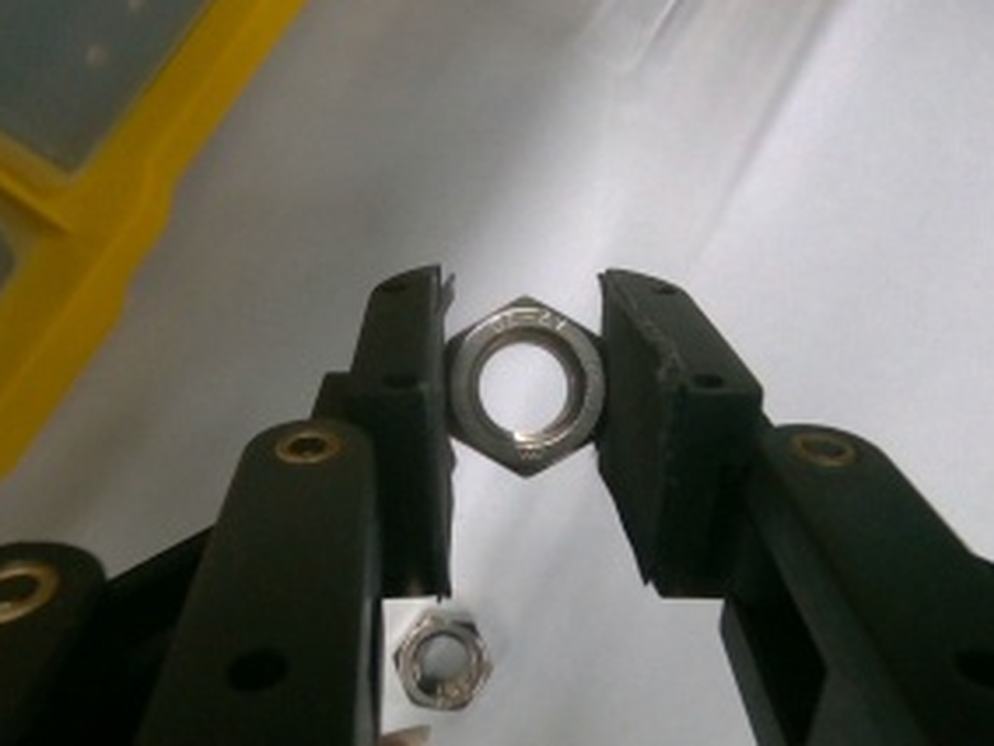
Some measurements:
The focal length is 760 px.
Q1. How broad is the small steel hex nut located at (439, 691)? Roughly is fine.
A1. 2 cm

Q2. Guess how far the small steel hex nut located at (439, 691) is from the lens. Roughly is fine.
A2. 18 cm

